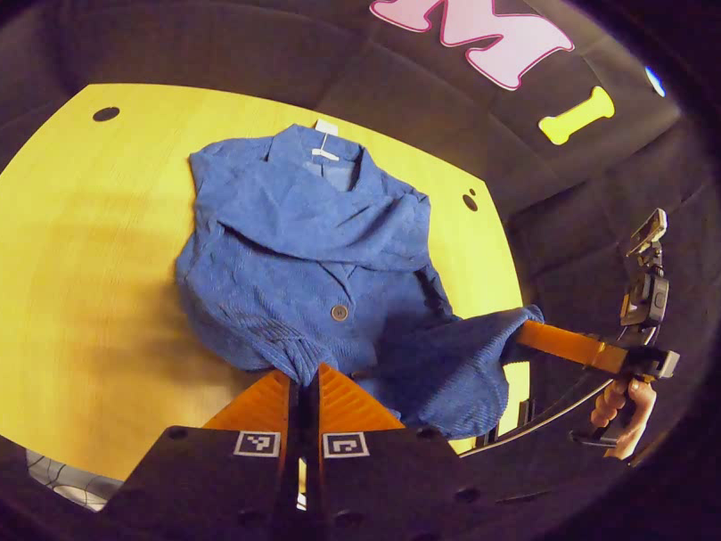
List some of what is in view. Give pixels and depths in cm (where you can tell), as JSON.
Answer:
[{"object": "pale wooden tabletop", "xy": [87, 238], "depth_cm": 24.4}, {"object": "camera-topped handheld rig", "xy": [645, 286]}]

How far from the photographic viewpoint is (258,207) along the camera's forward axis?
14.27 inches

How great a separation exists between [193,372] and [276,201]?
0.28 metres

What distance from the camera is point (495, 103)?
49.2 cm

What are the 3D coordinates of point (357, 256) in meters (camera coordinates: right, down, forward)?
(-0.003, -0.023, 0.410)

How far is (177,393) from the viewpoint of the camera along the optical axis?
0.24 metres

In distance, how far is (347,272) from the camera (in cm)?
40.0

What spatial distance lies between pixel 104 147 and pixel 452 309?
68.0 centimetres

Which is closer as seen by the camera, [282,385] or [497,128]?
[282,385]

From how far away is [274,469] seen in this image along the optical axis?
0.192 ft

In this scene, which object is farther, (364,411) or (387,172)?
(387,172)

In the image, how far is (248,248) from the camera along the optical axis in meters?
0.35

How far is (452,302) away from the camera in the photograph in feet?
1.67

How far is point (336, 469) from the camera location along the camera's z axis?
0.203ft

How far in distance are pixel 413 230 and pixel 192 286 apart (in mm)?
379

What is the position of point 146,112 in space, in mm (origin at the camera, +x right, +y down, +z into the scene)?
(-399, -364, 360)

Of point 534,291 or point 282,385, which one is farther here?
point 534,291

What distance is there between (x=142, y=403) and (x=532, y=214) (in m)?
1.23
